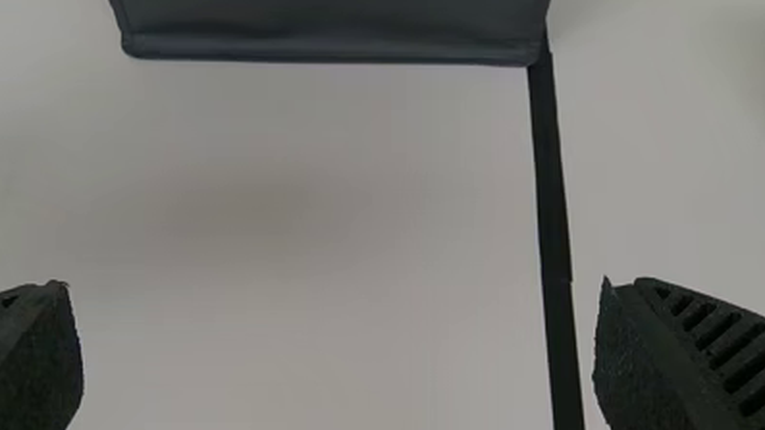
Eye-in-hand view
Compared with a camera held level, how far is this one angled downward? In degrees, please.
about 62°
